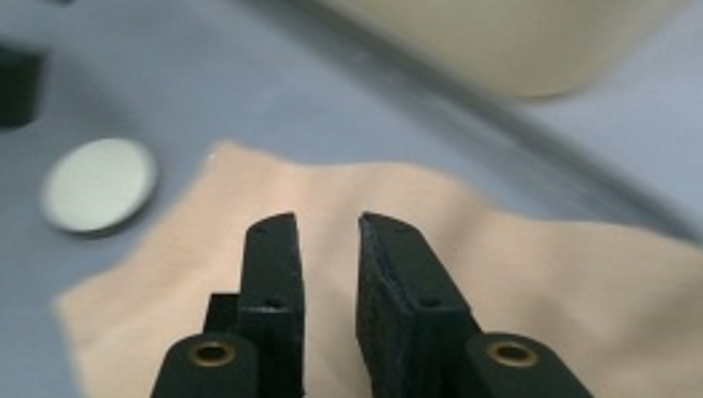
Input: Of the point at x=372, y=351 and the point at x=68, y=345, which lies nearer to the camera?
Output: The point at x=372, y=351.
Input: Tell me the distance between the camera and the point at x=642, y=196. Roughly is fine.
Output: 163 mm.
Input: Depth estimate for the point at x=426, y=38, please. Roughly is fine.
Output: 191 mm.
